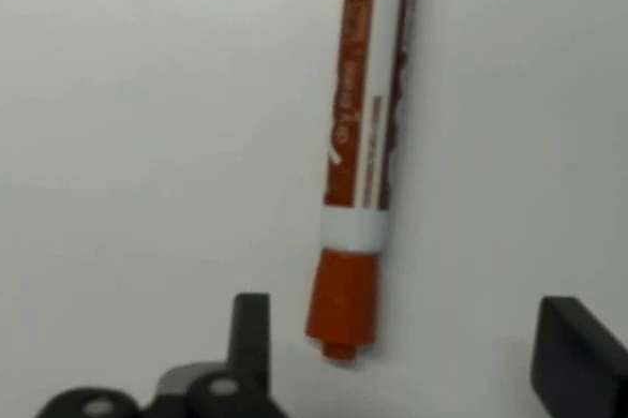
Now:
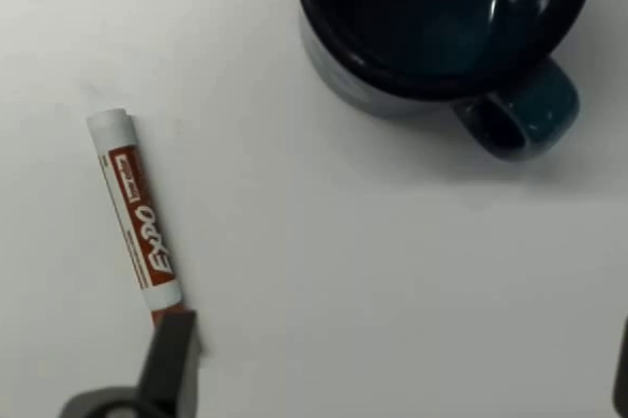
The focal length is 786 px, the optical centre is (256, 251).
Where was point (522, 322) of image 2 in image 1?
out of view
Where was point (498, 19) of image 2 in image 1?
out of view
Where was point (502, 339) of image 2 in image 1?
out of view
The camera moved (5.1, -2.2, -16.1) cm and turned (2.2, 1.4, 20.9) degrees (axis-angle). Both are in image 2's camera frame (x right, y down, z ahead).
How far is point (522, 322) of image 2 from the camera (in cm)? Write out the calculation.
Same point in image 1: out of view, so can't triangulate
Estimated depth: about 37.8 cm
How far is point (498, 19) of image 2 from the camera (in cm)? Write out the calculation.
Same point in image 1: out of view, so can't triangulate
Estimated depth: about 33.8 cm
